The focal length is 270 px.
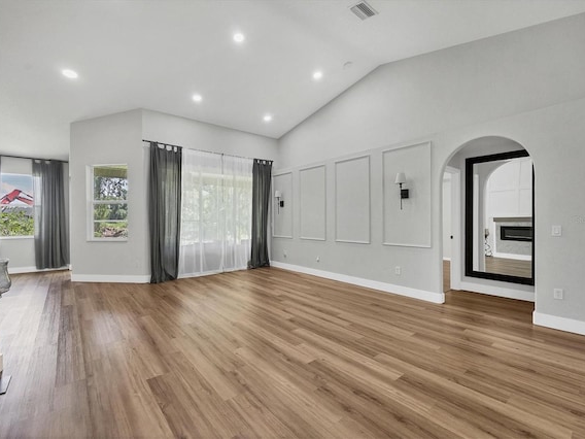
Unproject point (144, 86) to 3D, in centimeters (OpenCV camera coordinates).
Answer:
(-240, -216, 435)

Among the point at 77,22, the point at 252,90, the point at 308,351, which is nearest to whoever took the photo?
the point at 308,351

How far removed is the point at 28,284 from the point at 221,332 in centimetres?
499

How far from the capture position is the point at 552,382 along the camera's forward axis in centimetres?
210

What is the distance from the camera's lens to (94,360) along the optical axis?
91.1 inches

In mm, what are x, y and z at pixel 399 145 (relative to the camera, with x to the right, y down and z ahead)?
(1714, -1191, 4505)

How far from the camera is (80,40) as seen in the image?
3.20 metres

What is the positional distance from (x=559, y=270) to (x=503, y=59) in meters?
2.67

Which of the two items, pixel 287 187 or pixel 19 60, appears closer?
pixel 19 60

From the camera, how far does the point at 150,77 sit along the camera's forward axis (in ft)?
13.7

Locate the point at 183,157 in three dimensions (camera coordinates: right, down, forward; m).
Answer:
(-2.23, -1.27, 5.52)

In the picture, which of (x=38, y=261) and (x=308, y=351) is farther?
(x=38, y=261)

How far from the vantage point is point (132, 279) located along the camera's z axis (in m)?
5.07

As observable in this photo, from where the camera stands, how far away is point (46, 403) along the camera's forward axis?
1744mm

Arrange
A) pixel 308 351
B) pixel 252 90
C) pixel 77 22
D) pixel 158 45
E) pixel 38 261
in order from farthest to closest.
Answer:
1. pixel 38 261
2. pixel 252 90
3. pixel 158 45
4. pixel 77 22
5. pixel 308 351

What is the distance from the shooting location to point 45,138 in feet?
18.3

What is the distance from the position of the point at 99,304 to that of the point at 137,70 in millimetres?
3457

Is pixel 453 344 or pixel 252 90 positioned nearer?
pixel 453 344

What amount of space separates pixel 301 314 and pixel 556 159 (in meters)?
3.41

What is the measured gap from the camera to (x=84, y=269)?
5103 millimetres

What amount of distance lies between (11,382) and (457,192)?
5955mm

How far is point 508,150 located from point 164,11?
5081 mm

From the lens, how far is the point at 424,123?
14.1 ft
